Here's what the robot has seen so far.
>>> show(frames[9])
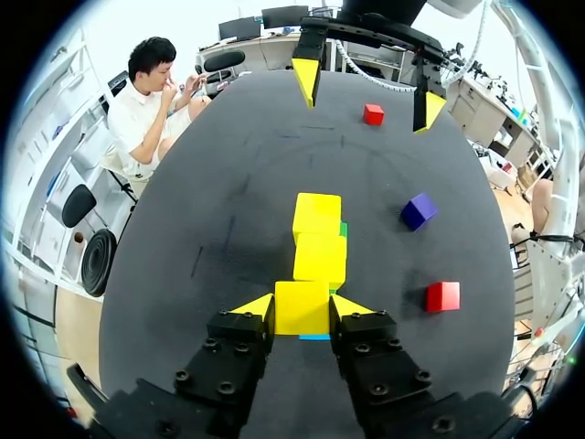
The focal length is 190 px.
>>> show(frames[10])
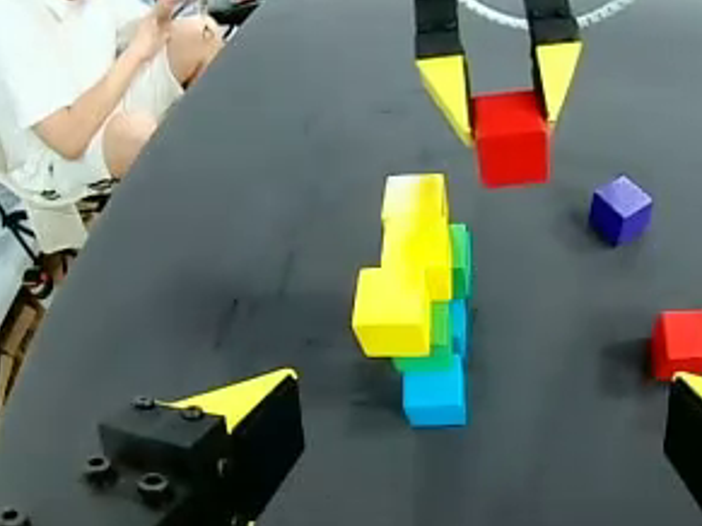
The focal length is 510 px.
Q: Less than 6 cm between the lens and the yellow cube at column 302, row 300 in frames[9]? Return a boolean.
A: False
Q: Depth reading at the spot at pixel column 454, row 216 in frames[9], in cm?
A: Around 22.4 cm.
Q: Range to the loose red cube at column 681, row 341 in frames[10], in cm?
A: The camera is 23.2 cm from the loose red cube at column 681, row 341 in frames[10].
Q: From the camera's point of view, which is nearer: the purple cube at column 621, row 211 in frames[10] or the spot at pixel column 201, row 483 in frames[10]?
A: The spot at pixel column 201, row 483 in frames[10] is nearer.
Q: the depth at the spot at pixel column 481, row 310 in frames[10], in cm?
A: Around 31.1 cm.
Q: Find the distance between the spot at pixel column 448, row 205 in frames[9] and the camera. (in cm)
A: I'd say 23.3 cm.
